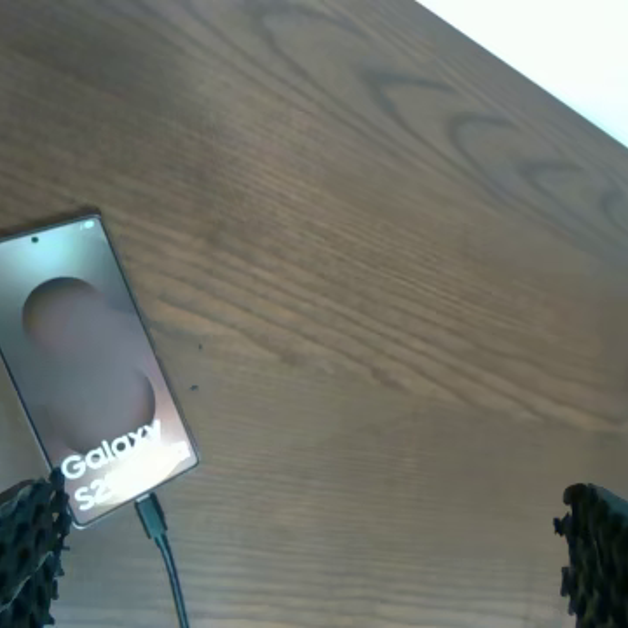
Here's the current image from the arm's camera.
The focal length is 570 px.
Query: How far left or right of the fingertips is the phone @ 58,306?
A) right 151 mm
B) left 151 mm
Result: B
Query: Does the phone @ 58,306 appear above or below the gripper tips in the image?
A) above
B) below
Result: A
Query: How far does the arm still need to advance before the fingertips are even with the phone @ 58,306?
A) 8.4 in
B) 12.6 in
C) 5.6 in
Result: A
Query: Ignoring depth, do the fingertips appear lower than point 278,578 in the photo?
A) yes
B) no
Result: B
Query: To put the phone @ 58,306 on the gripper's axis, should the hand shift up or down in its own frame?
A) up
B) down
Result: B
